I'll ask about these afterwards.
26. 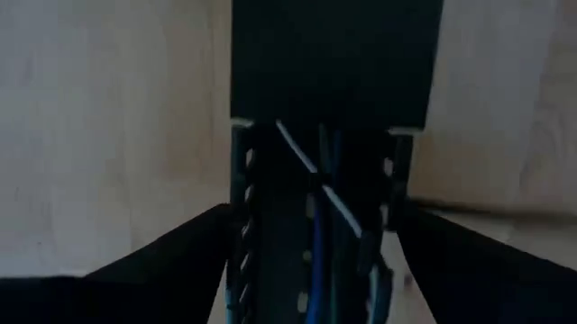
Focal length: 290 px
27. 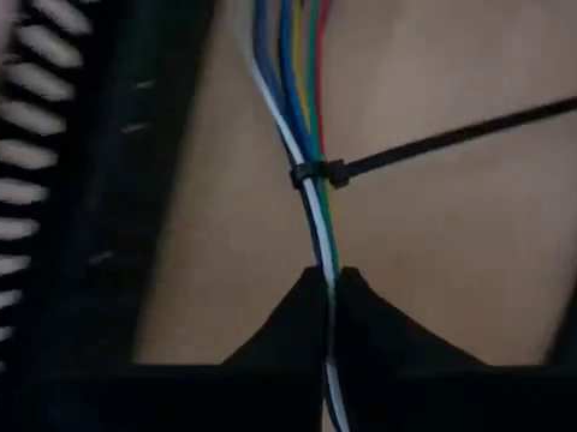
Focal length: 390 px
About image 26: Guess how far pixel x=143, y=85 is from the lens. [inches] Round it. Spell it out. Five inches
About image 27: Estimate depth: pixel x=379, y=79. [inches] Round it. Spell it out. Six inches
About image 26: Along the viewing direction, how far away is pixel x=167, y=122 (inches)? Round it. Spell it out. Five inches
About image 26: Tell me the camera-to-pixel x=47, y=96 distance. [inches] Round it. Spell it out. Five inches
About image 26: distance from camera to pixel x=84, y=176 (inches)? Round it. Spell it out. Five inches
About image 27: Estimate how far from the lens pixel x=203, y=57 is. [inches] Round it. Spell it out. Seven inches
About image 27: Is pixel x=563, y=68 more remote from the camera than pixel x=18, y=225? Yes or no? No
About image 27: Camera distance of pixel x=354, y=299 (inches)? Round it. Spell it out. Three inches
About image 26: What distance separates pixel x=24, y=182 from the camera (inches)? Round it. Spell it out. Six inches
